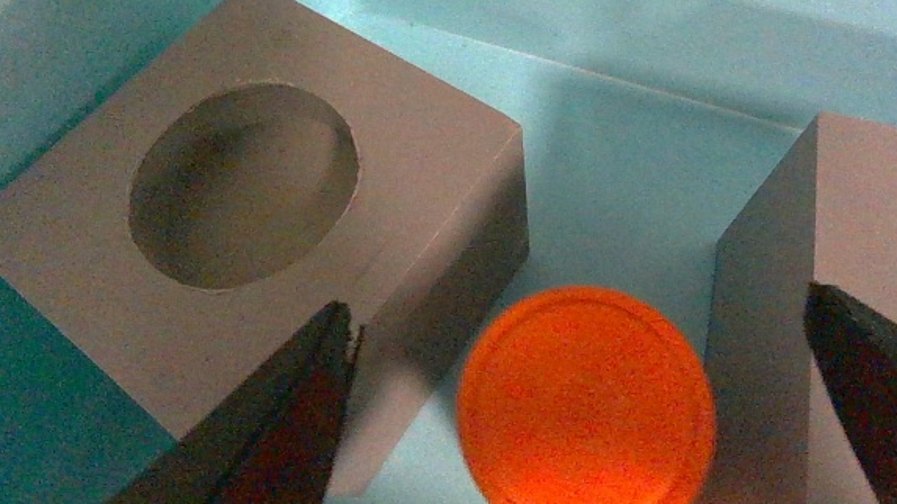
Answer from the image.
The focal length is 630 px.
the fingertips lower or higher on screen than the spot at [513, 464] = Higher
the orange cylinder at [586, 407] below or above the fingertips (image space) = Below
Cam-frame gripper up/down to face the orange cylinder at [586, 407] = Down
